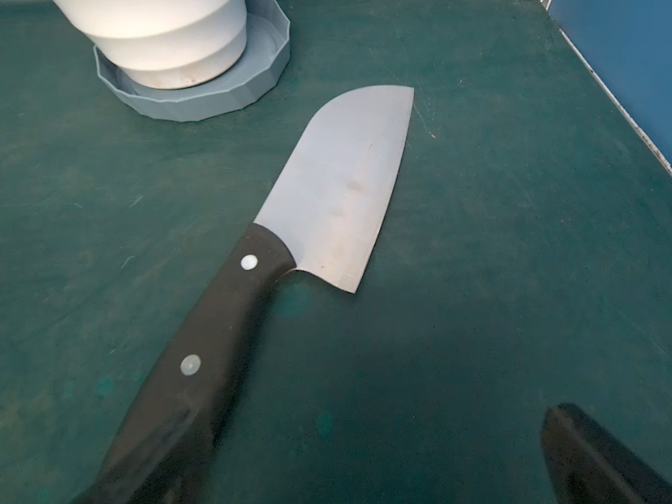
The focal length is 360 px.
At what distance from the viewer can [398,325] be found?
0.179m

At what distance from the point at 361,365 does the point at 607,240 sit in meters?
0.159

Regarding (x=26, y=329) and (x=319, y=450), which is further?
(x=26, y=329)

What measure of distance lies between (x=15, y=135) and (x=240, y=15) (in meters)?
0.169

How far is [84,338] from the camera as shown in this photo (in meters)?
0.184

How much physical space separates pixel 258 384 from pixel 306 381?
0.071 ft

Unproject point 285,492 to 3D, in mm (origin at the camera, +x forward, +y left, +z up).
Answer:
(147, 19, -88)

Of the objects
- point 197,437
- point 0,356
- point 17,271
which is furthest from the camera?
point 17,271

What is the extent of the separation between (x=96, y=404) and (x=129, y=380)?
1.4 centimetres

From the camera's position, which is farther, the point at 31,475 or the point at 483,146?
the point at 483,146

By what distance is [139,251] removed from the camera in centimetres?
20.8

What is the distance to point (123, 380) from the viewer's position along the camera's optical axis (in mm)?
174

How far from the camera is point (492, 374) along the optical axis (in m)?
0.165

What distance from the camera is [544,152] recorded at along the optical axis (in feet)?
0.769

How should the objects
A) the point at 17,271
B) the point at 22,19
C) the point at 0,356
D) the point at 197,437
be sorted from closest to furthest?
the point at 197,437
the point at 0,356
the point at 17,271
the point at 22,19

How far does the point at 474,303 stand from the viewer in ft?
0.601

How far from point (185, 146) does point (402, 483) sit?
222 millimetres

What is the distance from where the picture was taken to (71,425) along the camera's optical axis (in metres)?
0.165

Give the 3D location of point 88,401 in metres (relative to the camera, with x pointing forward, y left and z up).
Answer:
(0.170, 0.107, -0.060)

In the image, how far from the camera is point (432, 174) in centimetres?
22.9

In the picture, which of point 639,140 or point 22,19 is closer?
point 639,140

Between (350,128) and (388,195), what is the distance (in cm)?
6.0

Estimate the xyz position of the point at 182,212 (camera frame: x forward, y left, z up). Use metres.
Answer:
(0.221, 0.089, 0.022)
